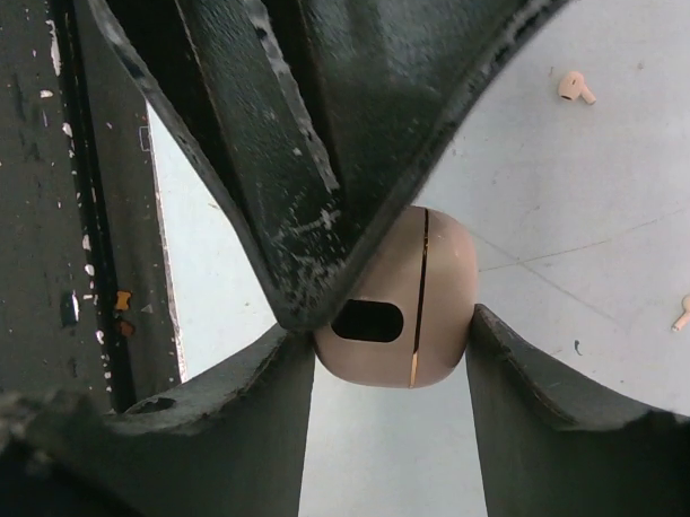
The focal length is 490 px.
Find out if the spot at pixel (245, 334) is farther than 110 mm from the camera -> Yes
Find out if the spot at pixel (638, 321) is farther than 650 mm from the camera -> No
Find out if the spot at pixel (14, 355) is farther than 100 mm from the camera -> Yes
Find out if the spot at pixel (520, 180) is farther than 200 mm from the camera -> Yes
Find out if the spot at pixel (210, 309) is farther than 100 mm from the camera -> Yes
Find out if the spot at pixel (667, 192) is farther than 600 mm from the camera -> No
